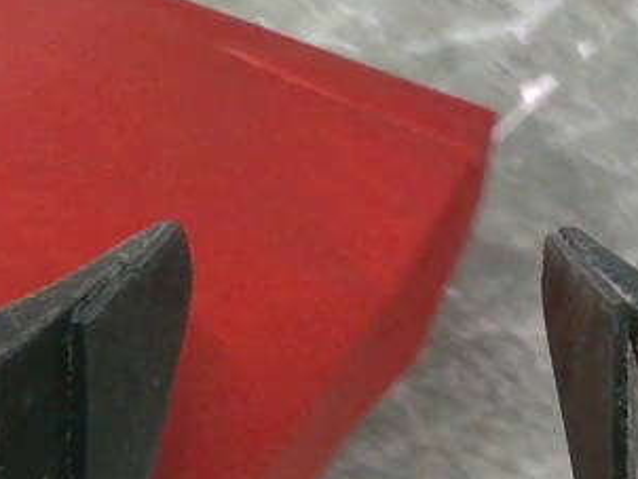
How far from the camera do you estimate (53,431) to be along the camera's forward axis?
0.097 metres

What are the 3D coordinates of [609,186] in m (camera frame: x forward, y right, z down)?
(0.408, 0.146, -0.026)

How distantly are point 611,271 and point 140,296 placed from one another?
6.7 cm

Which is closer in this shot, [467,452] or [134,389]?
[134,389]

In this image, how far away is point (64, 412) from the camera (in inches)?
3.92

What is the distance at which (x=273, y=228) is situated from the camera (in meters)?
0.235

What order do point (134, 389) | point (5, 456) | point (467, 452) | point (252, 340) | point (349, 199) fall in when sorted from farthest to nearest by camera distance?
point (467, 452)
point (349, 199)
point (252, 340)
point (134, 389)
point (5, 456)

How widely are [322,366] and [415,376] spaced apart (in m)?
0.207

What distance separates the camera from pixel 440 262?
282mm

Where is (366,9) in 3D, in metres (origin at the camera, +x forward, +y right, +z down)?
(0.445, 0.026, -0.126)

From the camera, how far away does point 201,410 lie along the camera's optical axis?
0.602ft

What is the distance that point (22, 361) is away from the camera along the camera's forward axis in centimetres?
9.0

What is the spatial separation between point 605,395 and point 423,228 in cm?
15.1

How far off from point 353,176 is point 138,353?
149 millimetres

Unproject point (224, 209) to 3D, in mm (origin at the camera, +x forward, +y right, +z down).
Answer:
(236, -26, -9)

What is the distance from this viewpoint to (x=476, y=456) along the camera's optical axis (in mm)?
390

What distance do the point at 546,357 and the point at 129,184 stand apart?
23.6 centimetres

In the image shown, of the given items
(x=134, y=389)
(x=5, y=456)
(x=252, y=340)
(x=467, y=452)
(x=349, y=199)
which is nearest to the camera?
(x=5, y=456)

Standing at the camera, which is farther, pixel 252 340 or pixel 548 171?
pixel 548 171

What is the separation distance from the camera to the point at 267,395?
7.51 inches

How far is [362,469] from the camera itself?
39.5 centimetres

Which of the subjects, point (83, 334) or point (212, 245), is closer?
point (83, 334)

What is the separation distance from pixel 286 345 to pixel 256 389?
0.016 m
